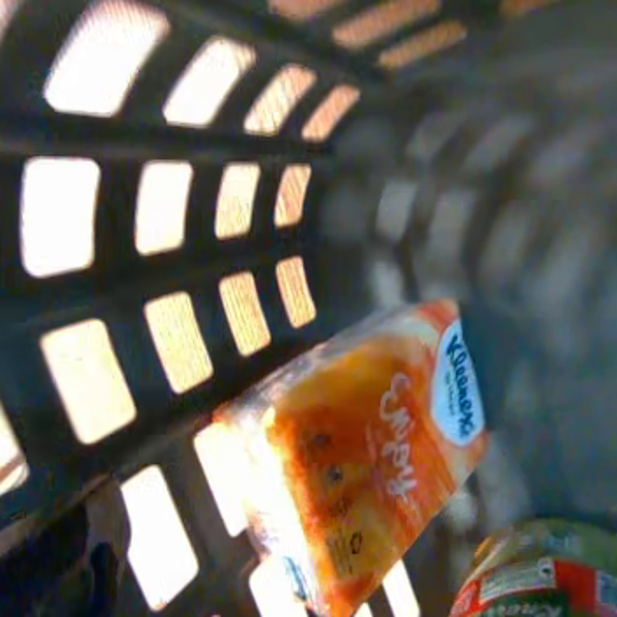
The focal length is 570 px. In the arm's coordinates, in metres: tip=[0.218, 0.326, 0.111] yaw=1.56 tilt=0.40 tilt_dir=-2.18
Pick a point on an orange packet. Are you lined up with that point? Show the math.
Orange packet: at (363, 451)
Going straight down, the gripper lands at: (478, 363)
Error right in the image ~ -0.016 m
Error up in the image ~ -0.007 m
Image right, in the arm's axes = (cos(yaw), sin(yaw)) = (cos(1.56), sin(1.56)) = (0.011, 1.000)
Image up, in the arm's axes = (-sin(yaw), cos(yaw)) = (-1.000, 0.011)
Move = error right * image right + error up * image up = -0.016 * (0.011, 1.000) + (-0.007) * (-1.000, 0.011) = (0.007, -0.016) m
Target = tip + move = (0.218, 0.326) + (0.007, -0.016) = (0.225, 0.310) m
Distance to move = sqrt(0.007**2 + (-0.016)**2) = 0.017 m
Lined up (within 0.02 m)? 0.017 < 0.02, so yes
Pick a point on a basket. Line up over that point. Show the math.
Basket: at (181, 214)
Going straight down, the gripper lands at: (478, 363)
Error right in the image ~ -0.055 m
Error up in the image ~ 0.045 m
Image right, in the arm's axes = (cos(yaw), sin(yaw)) = (cos(1.56), sin(1.56)) = (0.011, 1.000)
Image up, in the arm's axes = (-sin(yaw), cos(yaw)) = (-1.000, 0.011)
Move = error right * image right + error up * image up = -0.055 * (0.011, 1.000) + 0.045 * (-1.000, 0.011) = (-0.046, -0.055) m
Target = tip + move = (0.218, 0.326) + (-0.046, -0.055) = (0.172, 0.271) m
Distance to move = sqrt((-0.046)**2 + (-0.055)**2) = 0.072 m
Lined up before the move (within 0.02 m)? 0.072 >= 0.02, so no
